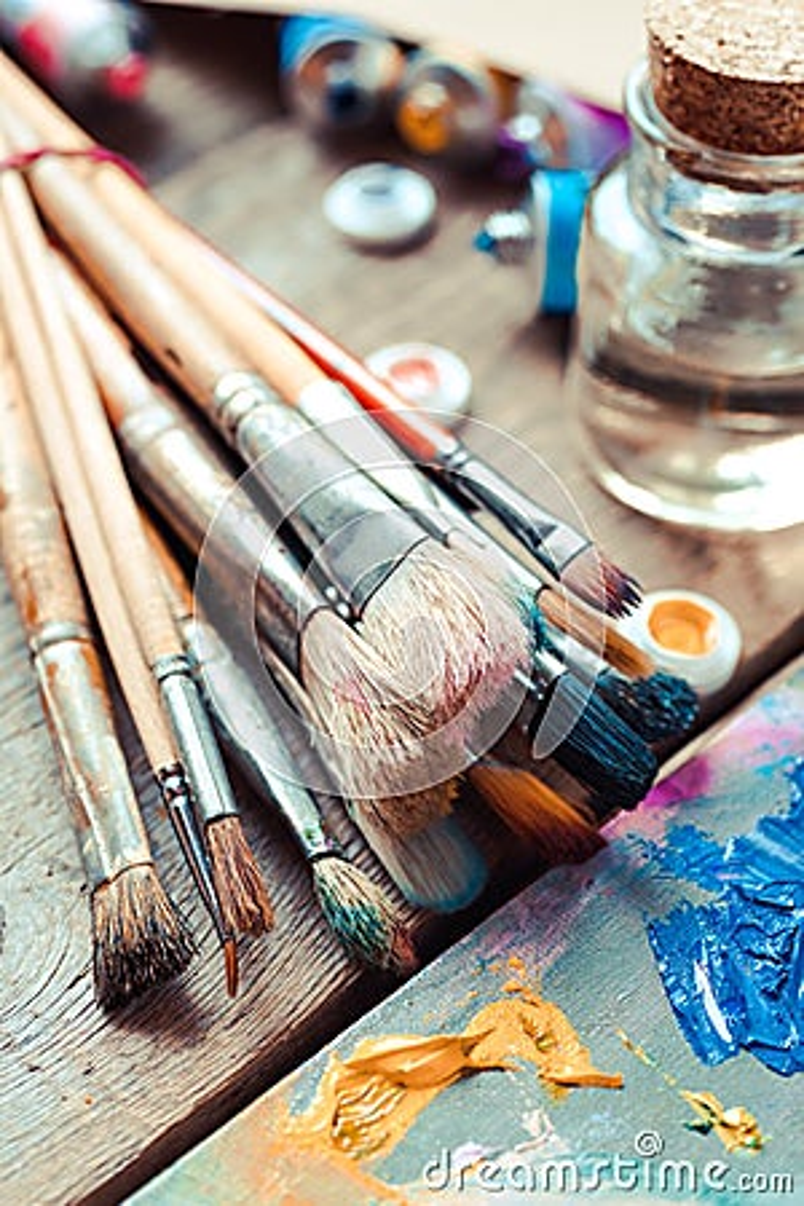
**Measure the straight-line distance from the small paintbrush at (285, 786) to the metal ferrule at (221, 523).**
It's about 1.4 inches.

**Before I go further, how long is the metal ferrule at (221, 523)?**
It's 1.5 inches long.

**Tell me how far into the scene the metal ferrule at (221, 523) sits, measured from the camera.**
Somewhere near 13.7 inches.

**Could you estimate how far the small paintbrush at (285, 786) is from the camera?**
13.3 inches or so.

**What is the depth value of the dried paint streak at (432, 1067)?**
Estimated at 12.6 inches.

